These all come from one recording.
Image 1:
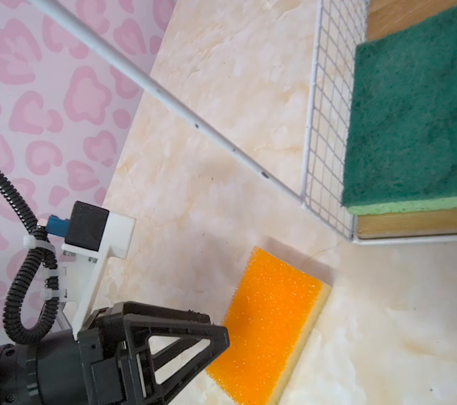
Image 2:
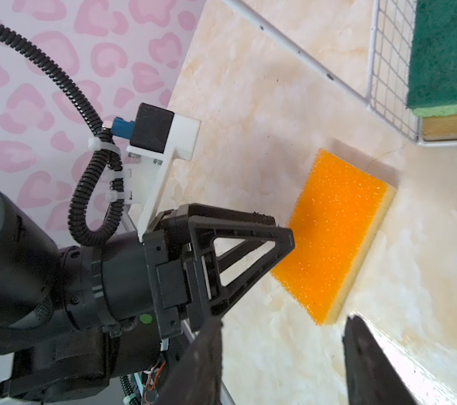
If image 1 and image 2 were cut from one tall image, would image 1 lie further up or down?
Up
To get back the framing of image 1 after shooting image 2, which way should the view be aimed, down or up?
Up
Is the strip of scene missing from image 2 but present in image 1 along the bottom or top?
Top
